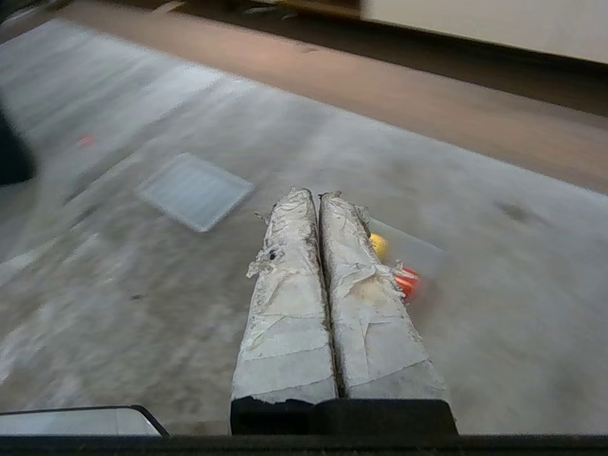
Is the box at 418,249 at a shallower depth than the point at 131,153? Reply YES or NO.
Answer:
YES.
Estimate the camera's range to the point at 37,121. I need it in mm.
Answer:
Somewhere near 1354 millimetres.
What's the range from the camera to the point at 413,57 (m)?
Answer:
Roughly 1.428 metres.
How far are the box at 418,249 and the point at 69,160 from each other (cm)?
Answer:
It comes to 104.1 centimetres.
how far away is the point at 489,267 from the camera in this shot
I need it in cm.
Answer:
85.0 centimetres from the camera.
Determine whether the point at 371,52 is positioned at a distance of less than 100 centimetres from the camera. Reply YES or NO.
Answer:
NO.
